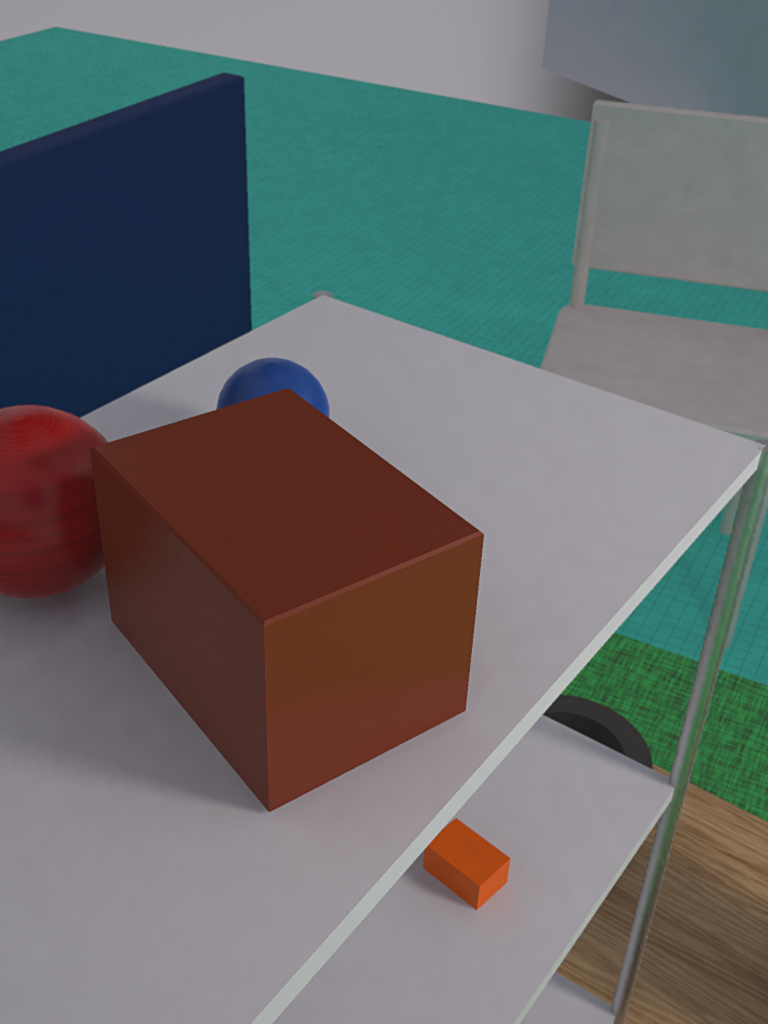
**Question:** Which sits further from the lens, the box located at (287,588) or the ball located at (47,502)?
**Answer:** Looking at the ball located at (47,502) and the box located at (287,588), the one further back is the ball.

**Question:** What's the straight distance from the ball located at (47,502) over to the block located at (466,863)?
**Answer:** The 3D distance between the ball located at (47,502) and the block located at (466,863) comes to 257 millimeters.

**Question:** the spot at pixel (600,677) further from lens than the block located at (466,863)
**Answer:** Yes.

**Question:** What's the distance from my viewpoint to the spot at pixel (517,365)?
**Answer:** Seen from the camera, the spot at pixel (517,365) lies at a depth of 488 millimeters.

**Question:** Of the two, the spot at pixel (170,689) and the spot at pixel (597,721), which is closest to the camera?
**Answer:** Of the spot at pixel (170,689) and the spot at pixel (597,721), the one in front from the camera's view is the spot at pixel (170,689).

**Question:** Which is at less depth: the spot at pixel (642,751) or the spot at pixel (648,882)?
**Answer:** Of the two, the spot at pixel (642,751) and the spot at pixel (648,882), the one nearest the camera is the spot at pixel (648,882).

